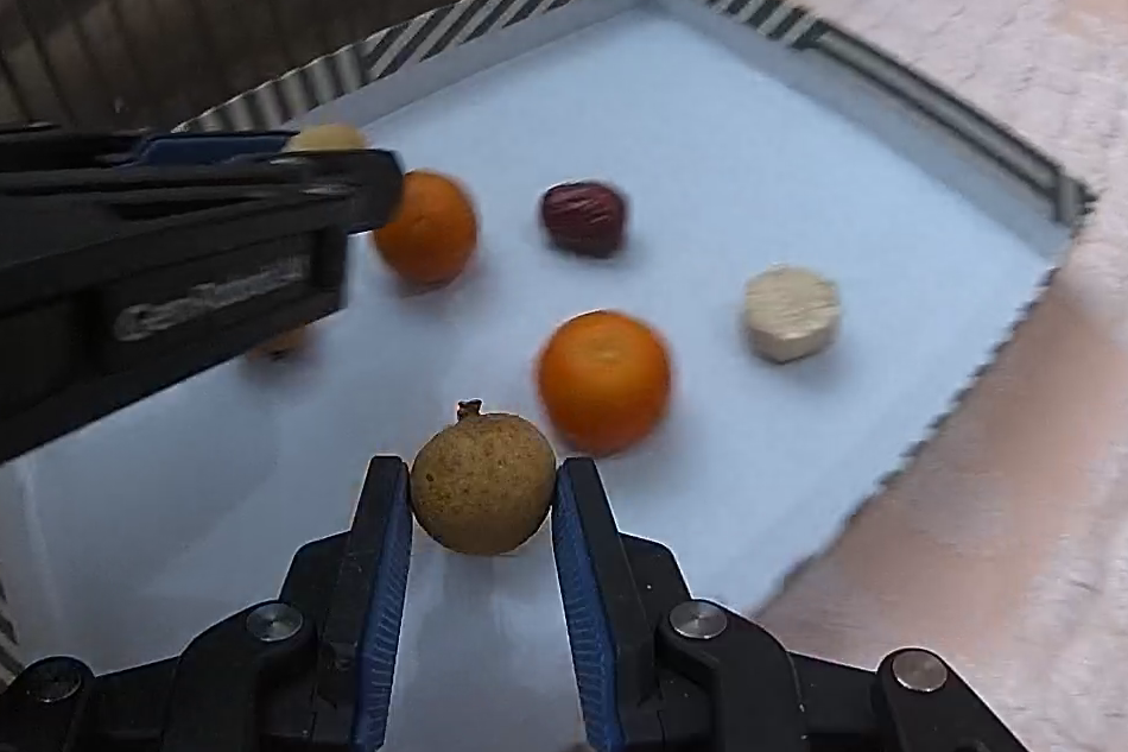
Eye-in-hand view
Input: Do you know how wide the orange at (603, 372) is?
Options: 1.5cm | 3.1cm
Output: 3.1cm
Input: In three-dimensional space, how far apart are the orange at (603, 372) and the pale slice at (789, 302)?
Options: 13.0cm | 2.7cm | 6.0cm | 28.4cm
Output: 6.0cm
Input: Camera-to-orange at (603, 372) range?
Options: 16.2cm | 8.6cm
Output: 16.2cm
